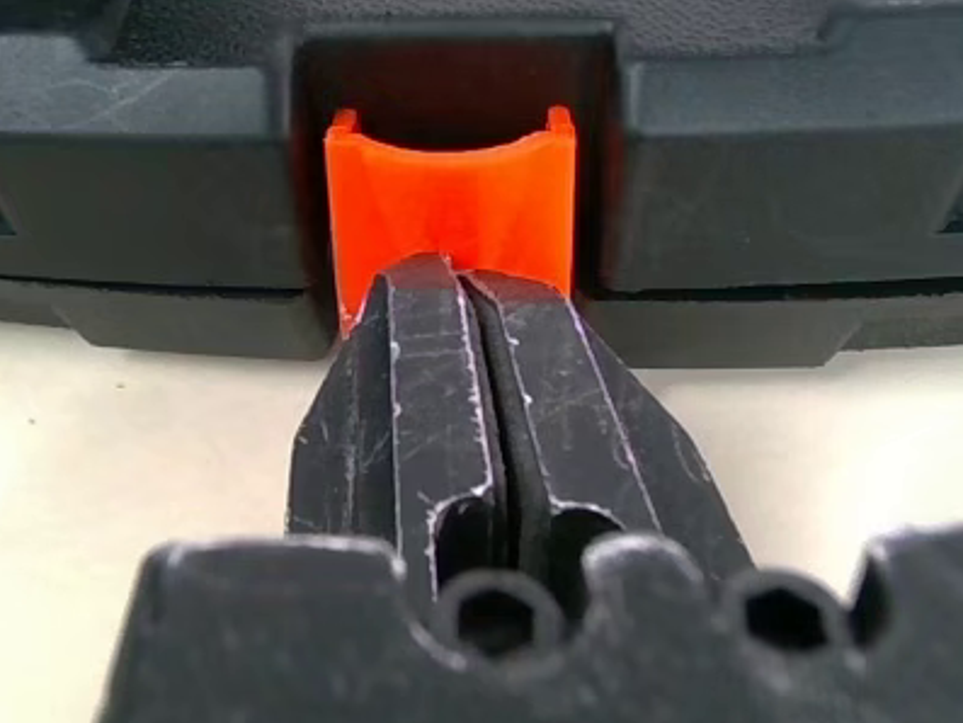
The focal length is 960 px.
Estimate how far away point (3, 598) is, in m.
0.139
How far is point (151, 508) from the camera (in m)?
0.145
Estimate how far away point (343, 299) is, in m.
0.108
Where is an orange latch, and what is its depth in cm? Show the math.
Position in the image: (488, 207)
Edge pixels: (334, 220), (574, 218)
Size in pixels = √((574 − 334)² + (220 − 218)²) = 240 px
Actual size ≈ 2.5 cm
Distance = focal length × actual size / size in pixels = 960 × 2.5 / 240 = 10.0 cm
